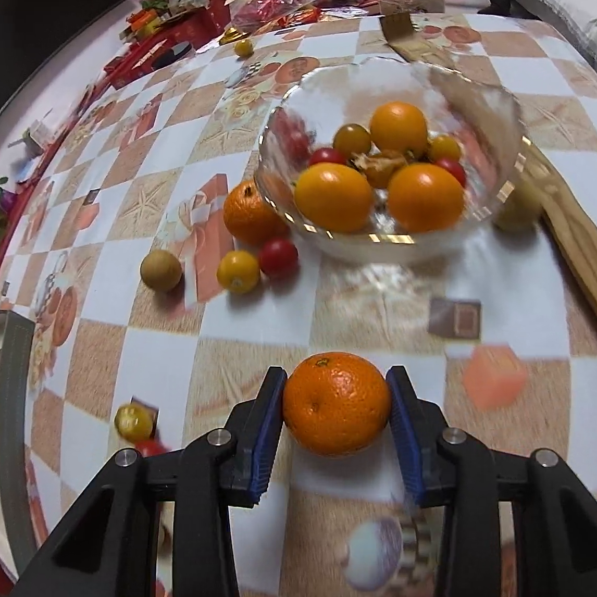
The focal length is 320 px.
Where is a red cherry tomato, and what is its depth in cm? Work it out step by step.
Position in the image: (277, 256)
Endpoints: (259, 264), (297, 251)
Apparent span = √((297 − 259)² + (264 − 251)²) = 40 px
Real span ≈ 2.0 cm
Depth = focal length × real span / apparent span = 320 × 2.0 / 40 = 16.0 cm
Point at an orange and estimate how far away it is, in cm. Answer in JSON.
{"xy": [335, 397], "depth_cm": 9.8}
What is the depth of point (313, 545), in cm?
11.3
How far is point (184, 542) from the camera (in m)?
0.04
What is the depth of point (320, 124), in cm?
17.0
